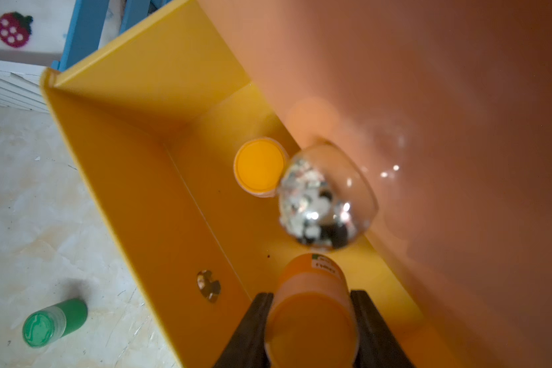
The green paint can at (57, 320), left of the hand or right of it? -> My answer: left.
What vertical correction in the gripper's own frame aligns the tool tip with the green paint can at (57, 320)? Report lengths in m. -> Move 0.133 m down.
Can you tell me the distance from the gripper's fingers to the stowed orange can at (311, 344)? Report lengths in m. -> My estimate: 0.024 m.
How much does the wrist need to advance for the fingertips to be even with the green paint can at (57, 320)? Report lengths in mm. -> That'd be 81 mm.
